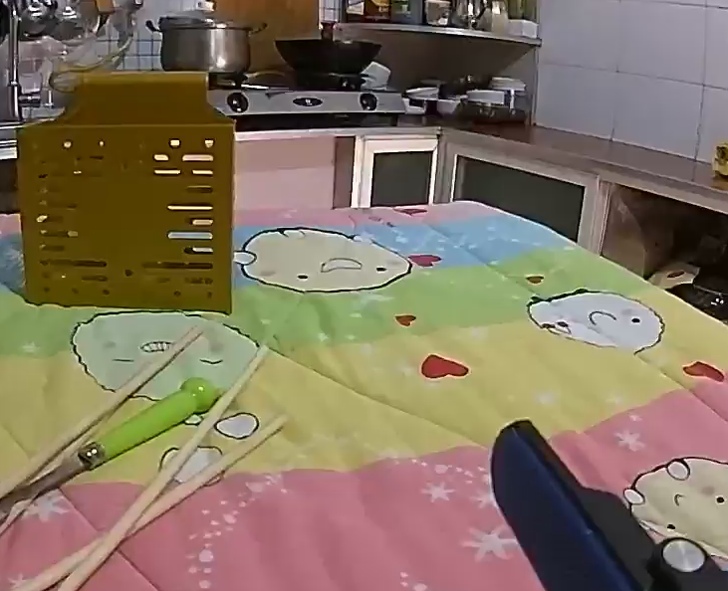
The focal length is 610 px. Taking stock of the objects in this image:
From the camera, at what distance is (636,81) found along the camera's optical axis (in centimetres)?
184.3

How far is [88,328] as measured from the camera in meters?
0.361

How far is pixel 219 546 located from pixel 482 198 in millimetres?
1627

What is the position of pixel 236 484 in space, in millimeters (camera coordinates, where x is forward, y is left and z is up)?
(251, 52, -82)

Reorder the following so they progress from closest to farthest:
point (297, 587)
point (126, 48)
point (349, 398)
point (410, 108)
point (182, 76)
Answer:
1. point (297, 587)
2. point (349, 398)
3. point (182, 76)
4. point (126, 48)
5. point (410, 108)

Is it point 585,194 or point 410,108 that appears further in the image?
point 410,108

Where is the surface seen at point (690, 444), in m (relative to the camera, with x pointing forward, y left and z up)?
(0.283, -0.174, -0.079)

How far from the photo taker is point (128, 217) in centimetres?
38.9

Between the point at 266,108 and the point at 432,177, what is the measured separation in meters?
0.592

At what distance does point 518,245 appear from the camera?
0.565 m

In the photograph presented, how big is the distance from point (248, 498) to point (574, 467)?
0.494ft

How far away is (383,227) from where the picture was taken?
0.615 m

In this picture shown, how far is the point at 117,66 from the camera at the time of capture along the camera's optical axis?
1.620 meters

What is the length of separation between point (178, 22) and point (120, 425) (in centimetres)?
141.9

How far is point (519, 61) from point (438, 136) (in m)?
0.672

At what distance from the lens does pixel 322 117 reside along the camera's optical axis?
1601 mm

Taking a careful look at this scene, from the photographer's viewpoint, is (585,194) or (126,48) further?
(126,48)

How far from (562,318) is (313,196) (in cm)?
129.0

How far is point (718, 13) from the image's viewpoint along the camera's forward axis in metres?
1.542

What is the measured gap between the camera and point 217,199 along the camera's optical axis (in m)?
0.397

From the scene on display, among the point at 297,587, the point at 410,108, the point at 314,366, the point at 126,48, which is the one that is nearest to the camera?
the point at 297,587

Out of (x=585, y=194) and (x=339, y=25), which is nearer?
(x=585, y=194)

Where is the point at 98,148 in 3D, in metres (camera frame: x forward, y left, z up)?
(0.370, 0.174, 0.097)
